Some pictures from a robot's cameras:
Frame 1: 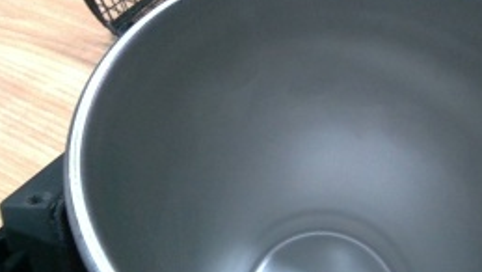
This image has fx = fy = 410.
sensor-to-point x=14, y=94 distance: 303 mm.
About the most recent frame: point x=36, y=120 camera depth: 282 mm.
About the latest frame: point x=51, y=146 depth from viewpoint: 265 mm.
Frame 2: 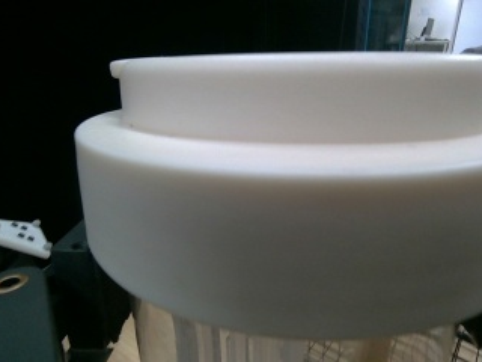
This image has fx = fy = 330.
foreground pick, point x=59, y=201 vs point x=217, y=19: Point x=59, y=201.
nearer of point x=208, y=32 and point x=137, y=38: Point x=137, y=38.
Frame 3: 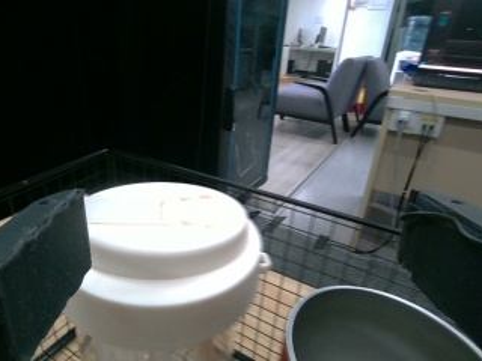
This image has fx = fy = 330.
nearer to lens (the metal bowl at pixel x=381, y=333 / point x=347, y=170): The metal bowl at pixel x=381, y=333.
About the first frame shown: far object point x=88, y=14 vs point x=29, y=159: Point x=88, y=14.
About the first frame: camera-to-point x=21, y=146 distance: 269 mm.
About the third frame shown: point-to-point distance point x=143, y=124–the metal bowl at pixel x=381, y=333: 1403 mm.
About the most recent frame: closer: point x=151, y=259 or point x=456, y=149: Point x=151, y=259.
